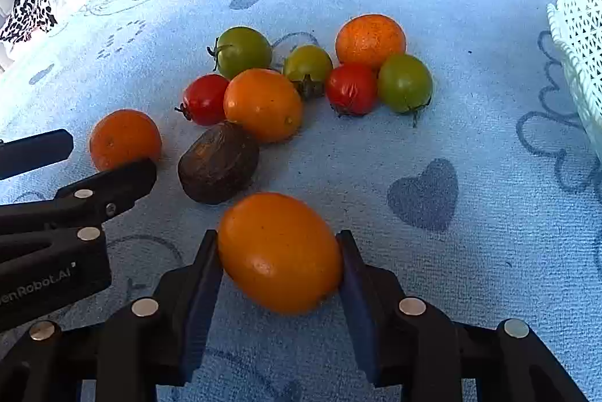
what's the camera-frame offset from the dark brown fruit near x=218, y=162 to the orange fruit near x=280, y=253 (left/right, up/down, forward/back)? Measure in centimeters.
2.5cm right, 2.5cm down, 4.7cm back.

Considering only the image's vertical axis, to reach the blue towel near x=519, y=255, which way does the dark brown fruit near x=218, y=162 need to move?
Down.

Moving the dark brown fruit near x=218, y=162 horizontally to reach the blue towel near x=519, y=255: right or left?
Right.

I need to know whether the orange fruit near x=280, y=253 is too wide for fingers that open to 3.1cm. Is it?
Yes.

